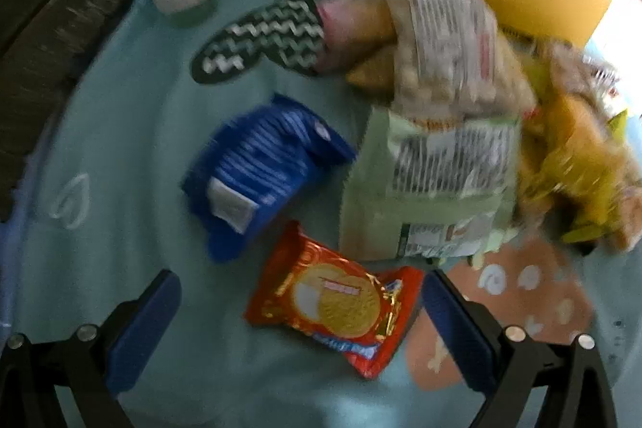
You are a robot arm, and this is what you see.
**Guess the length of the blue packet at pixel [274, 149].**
Estimated 0.087 meters.

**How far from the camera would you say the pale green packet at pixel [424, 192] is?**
The camera is 0.130 meters from the pale green packet at pixel [424, 192].

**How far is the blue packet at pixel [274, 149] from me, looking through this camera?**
The blue packet at pixel [274, 149] sits about 0.150 meters away.

